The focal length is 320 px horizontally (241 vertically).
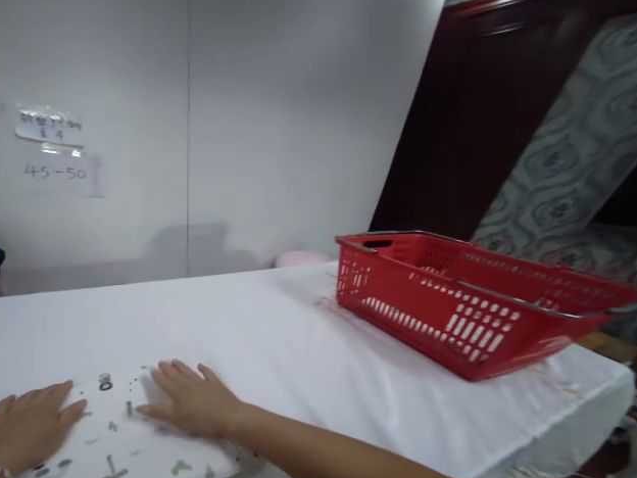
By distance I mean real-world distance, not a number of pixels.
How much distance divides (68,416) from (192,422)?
0.560 feet

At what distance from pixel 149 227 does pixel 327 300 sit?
3.009 feet

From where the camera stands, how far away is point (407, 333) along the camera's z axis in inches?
28.83

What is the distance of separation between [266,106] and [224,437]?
66.25 inches

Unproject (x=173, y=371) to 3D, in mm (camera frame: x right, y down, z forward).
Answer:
(-204, 255, 394)

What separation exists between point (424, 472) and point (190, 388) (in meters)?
0.28

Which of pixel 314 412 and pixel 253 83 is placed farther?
pixel 253 83

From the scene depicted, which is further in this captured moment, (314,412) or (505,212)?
(505,212)

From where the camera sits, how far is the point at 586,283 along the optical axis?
0.79 m

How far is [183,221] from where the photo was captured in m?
1.46

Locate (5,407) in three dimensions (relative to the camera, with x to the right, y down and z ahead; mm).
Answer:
(-396, 283, 276)

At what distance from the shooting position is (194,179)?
144.6 cm

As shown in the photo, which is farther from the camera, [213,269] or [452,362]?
[213,269]

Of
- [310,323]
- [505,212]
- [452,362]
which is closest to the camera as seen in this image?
[452,362]

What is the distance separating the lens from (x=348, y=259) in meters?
0.85

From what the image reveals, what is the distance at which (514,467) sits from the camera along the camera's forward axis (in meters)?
0.90

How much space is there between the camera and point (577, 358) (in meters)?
0.85

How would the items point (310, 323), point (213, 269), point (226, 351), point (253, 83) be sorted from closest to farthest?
point (226, 351)
point (310, 323)
point (253, 83)
point (213, 269)

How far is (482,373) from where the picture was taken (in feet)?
2.07

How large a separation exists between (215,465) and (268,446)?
7.4 cm

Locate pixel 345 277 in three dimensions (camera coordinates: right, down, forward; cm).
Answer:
(6.6, 13.5, 86.3)

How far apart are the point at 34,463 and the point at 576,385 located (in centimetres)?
93.5

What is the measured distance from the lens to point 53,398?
0.31m
